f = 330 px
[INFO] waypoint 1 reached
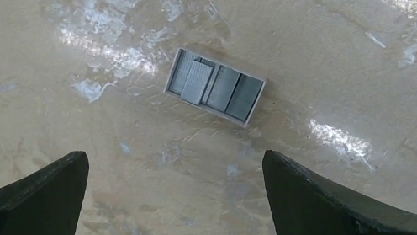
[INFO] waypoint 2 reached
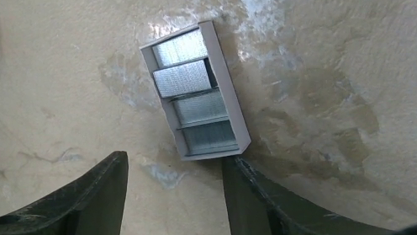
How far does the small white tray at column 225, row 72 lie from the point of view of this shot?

0.134 m

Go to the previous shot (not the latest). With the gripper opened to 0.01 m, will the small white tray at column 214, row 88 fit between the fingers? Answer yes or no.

no

